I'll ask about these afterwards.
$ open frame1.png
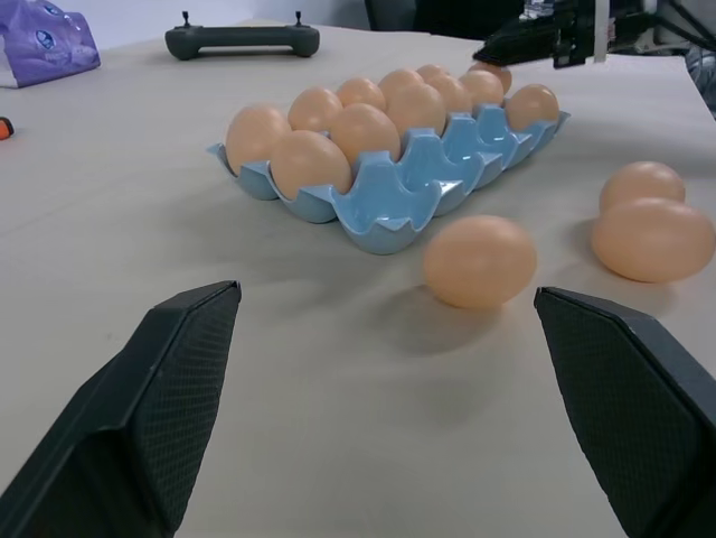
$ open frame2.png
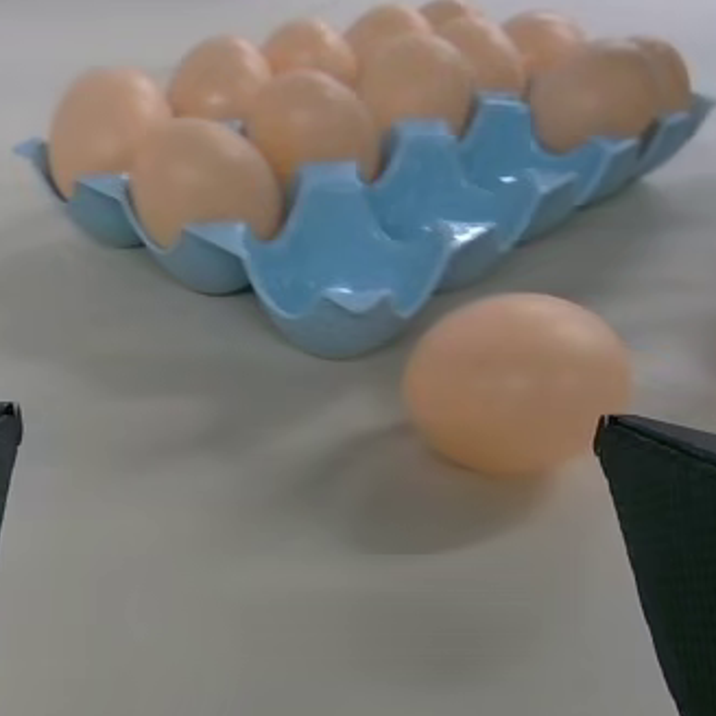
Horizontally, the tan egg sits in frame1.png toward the right.
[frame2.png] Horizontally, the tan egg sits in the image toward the right.
